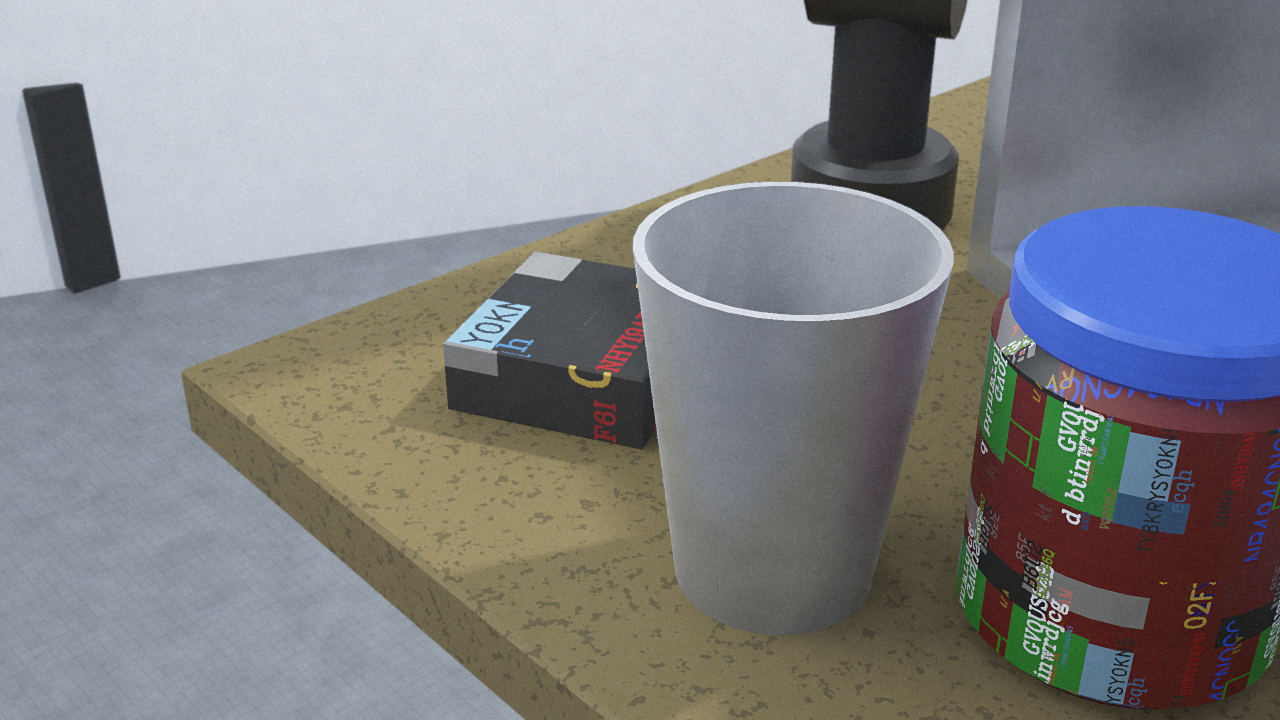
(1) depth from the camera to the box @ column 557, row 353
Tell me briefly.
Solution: Roughly 0.50 m from the viewpoint.
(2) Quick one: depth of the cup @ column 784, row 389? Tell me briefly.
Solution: Roughly 0.36 m.
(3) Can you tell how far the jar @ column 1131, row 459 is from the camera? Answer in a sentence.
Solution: That's 0.35 m.
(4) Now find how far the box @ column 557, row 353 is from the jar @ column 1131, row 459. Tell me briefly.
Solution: Estimated: 0.21 m.
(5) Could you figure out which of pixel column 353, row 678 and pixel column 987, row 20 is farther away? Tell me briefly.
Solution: Farther: pixel column 987, row 20
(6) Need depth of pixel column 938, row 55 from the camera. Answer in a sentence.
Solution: It's 3.02 m away.
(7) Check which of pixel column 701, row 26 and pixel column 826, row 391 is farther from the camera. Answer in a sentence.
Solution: Pixel column 701, row 26 lies farther out.
